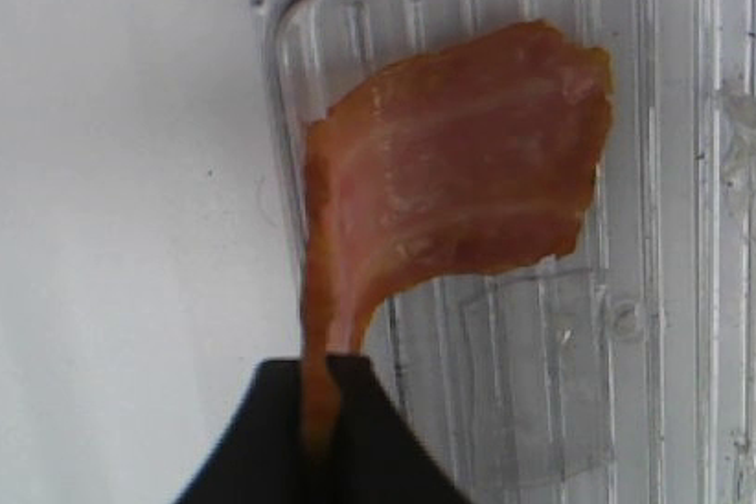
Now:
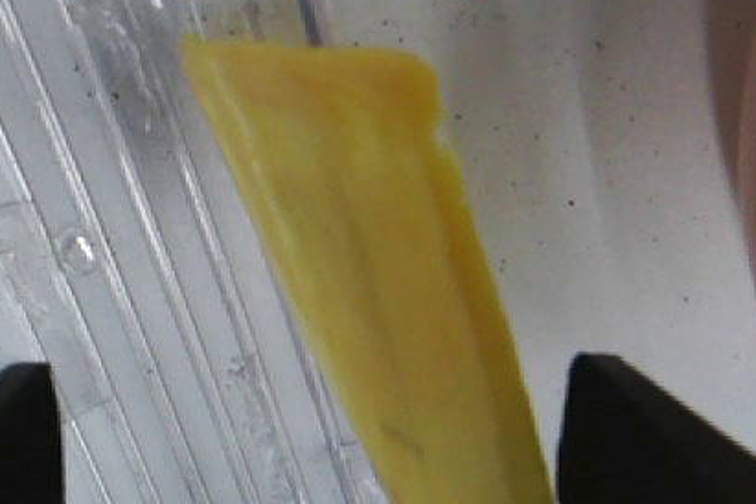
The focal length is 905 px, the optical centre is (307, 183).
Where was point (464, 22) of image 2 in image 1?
out of view
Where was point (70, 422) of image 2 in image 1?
[563, 481]
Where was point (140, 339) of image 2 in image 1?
[657, 408]
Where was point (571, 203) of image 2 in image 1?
out of view
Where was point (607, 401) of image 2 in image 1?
on the gripper
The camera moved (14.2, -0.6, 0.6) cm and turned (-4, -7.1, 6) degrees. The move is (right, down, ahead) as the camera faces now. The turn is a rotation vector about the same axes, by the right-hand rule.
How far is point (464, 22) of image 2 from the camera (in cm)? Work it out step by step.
Match in image 1: out of view, so can't triangulate
Depth ~ 16.1 cm
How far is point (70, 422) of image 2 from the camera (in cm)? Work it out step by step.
Match in image 1: (563, 481)
Lens distortion: small
Without the rotation = (563, 481) rotated by (4, 7.1, -6) degrees = (710, 390)
Disparity in x = 710 - 70 = 640 px
Pixels from centre = 710 - 307 = 403 px
Depth = (focal length * move right - pixels from centre * move ahead) / disparity = (905 * 14.2 - 403 * 0.6) / 640 = (12851 - 241.8) / 640 = 12609.2 / 640 = 19.7 cm
